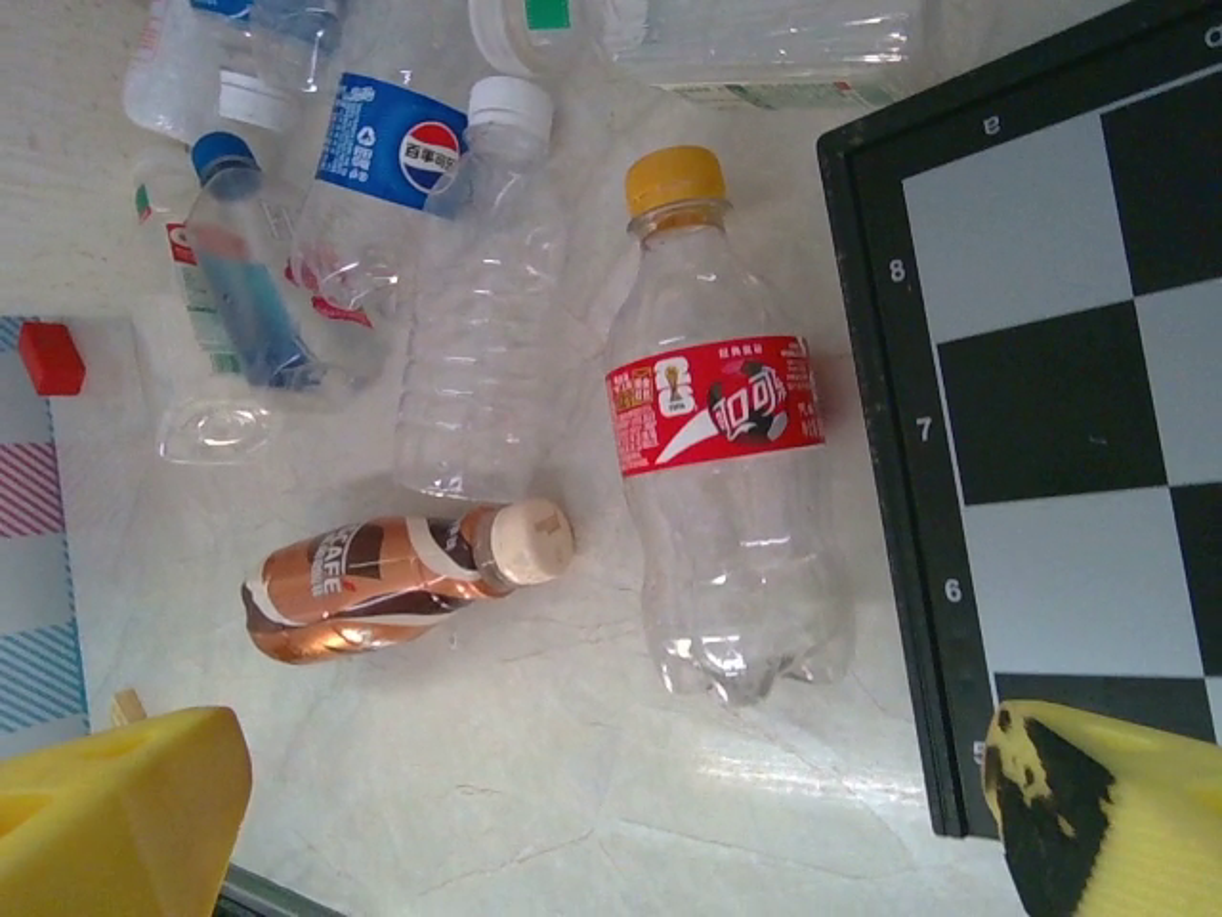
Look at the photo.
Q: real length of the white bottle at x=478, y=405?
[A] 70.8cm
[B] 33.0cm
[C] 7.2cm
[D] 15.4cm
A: [D] 15.4cm
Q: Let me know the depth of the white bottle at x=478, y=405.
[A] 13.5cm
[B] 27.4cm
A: [B] 27.4cm
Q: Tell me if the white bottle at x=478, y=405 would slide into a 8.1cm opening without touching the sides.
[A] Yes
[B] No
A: [A] Yes
